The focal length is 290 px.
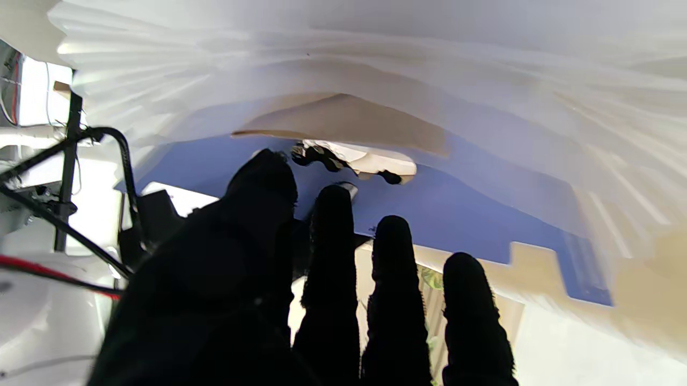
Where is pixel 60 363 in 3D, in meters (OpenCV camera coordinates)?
(-0.145, 0.088, 0.153)

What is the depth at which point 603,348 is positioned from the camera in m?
0.360

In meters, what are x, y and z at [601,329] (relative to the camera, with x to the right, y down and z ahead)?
(0.339, 0.165, 0.363)

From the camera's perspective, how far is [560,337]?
1.325 feet

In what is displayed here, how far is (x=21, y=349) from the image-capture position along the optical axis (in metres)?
0.144

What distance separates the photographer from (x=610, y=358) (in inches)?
13.86

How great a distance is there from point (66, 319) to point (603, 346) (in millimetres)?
539

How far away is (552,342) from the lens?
1.353ft

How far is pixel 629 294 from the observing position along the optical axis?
0.346m

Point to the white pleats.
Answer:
(375, 54)

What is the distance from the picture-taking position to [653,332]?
320 millimetres

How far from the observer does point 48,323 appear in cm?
15.5

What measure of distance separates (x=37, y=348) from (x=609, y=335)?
544 mm
